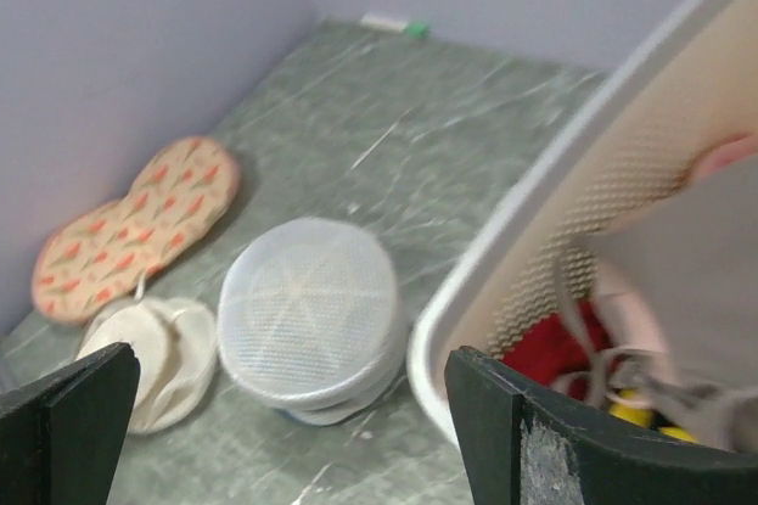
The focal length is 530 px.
How far apart are the fingertips and the cream basket @ (716, 79)? Tell me briefly.
The gap from the gripper tips to the cream basket @ (716, 79) is around 36.6 centimetres.
